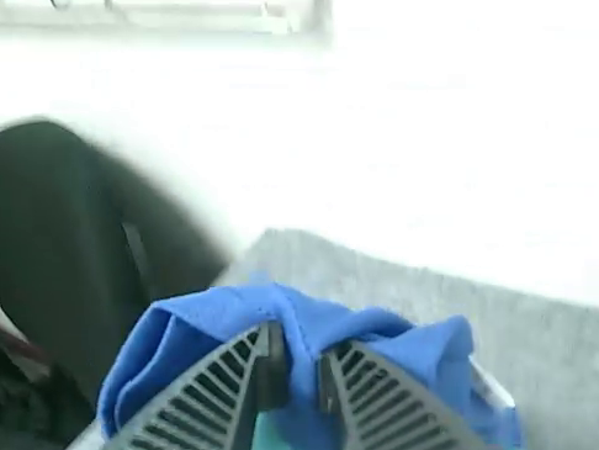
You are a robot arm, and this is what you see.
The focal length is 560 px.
Prompt: Please give distance of pixel x=167, y=225 from pixel x=85, y=445. Use m.
Response: ~0.349 meters

Prompt: How far do you reckon pixel x=512, y=243 is from pixel x=306, y=183? Use m.
Response: ~0.212 meters

Prompt: Could you estimate how far pixel x=306, y=183 is from the camera? Use m.
Response: ~0.578 meters

Prompt: Which is the more faraway one, pixel x=461, y=68 or pixel x=85, y=445?
Response: Pixel x=85, y=445

Prompt: What's the depth of pixel x=512, y=243 in this frame? Use m.
Response: ~0.485 meters

Prompt: How far from the camera would you say pixel x=544, y=14 is? Use m.
Response: ~0.358 meters

